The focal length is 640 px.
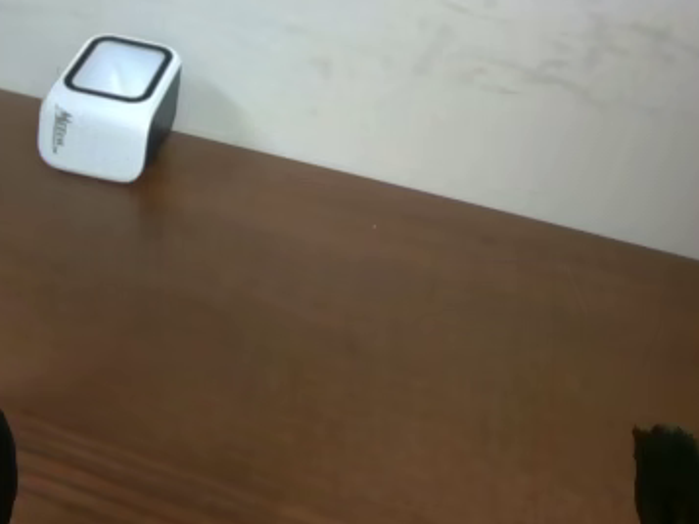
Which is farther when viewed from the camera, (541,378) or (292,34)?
(292,34)

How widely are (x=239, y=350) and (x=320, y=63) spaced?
0.322m

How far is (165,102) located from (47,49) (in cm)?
17.9

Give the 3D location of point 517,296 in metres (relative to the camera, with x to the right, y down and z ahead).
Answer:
(0.130, 0.026, 0.504)

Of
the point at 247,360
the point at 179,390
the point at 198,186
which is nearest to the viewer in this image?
the point at 179,390

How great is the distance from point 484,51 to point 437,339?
28.2 cm

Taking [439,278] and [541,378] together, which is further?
[439,278]

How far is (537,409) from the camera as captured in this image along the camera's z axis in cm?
39.5

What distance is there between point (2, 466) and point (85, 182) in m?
0.450

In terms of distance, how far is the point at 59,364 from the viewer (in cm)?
33.5

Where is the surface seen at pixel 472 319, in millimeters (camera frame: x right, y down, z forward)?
(87, 41, 463)

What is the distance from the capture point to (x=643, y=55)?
21.82 inches

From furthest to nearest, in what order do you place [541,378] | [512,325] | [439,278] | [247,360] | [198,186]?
[198,186] → [439,278] → [512,325] → [541,378] → [247,360]

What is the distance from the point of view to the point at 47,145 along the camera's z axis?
502mm

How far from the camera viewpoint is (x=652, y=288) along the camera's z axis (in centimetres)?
56.4

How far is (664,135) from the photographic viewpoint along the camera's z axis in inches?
23.07

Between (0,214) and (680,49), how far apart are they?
0.564 meters

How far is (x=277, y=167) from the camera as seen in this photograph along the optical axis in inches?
24.12

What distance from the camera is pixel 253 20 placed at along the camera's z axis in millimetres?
575

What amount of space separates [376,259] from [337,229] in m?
0.048

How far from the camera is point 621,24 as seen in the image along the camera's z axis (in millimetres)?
543

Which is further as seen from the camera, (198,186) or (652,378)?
(198,186)

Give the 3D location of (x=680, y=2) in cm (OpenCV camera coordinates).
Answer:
(27.4, -21.6, 53.0)
